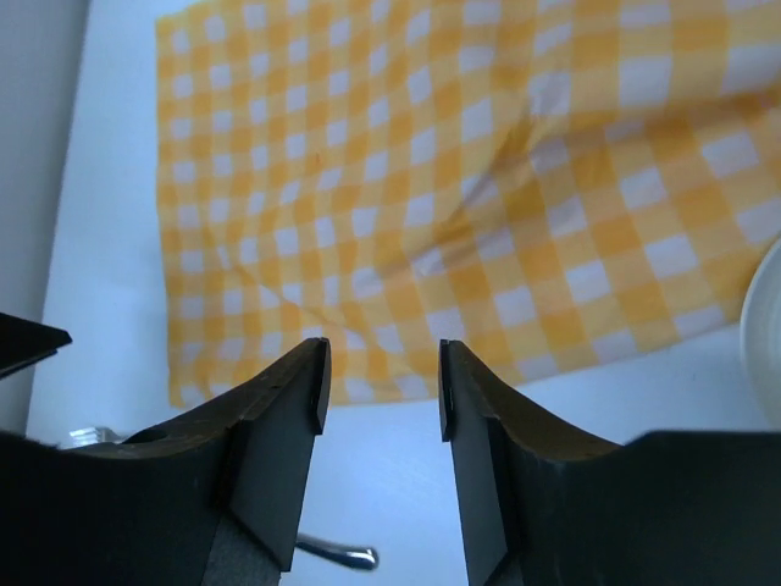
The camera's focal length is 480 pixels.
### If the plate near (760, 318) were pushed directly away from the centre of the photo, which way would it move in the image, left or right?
Right

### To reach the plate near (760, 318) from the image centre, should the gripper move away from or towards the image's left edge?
Away from

